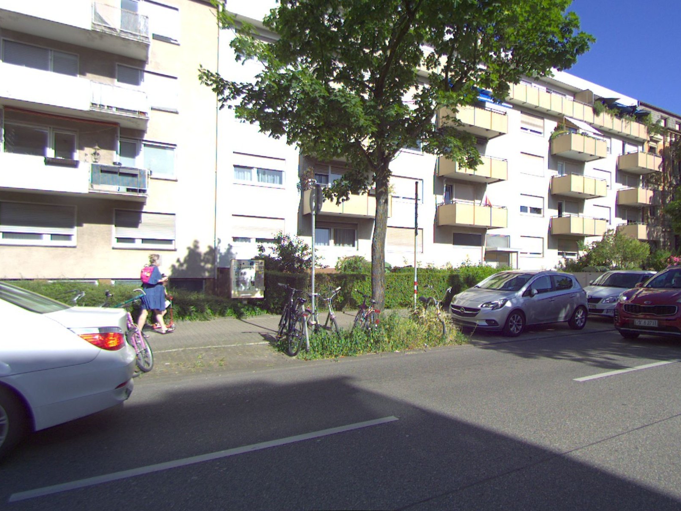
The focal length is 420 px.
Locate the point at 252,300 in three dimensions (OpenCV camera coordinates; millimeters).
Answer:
(-2576, 1259, 12353)

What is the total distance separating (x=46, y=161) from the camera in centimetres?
1434

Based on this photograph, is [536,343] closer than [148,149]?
Yes

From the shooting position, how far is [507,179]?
27.1 m

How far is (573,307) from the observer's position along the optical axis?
34.9ft

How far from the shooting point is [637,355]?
679cm

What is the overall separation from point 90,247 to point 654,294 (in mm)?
17881

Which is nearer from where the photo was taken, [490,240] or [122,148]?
[122,148]

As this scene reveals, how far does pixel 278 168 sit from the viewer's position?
66.5ft

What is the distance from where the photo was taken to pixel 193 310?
1095 centimetres

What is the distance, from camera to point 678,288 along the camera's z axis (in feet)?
27.7

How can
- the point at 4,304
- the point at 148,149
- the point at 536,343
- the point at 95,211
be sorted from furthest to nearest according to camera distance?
the point at 148,149
the point at 95,211
the point at 536,343
the point at 4,304

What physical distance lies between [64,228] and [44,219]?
674mm

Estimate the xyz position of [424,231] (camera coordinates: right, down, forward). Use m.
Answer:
(4.83, -1.32, 23.78)

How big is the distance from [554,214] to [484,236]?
20.7ft

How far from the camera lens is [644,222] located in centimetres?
3232

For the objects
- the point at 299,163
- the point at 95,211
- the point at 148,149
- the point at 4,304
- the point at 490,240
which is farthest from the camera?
the point at 490,240

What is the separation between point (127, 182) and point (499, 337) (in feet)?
44.9

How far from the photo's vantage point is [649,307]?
8554 mm

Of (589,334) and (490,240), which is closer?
(589,334)

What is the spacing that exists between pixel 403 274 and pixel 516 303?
481 centimetres

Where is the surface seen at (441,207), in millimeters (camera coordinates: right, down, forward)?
(5746, -2640, 23634)

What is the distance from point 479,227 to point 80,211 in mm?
20916
